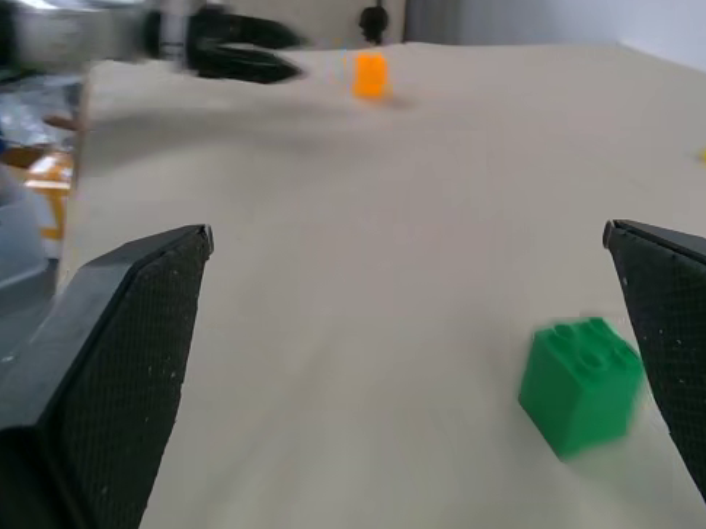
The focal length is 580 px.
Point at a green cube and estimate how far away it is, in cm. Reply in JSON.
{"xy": [581, 382], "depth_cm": 20.0}
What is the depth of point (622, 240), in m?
0.10
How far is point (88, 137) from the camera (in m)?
0.46
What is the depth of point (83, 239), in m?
0.33
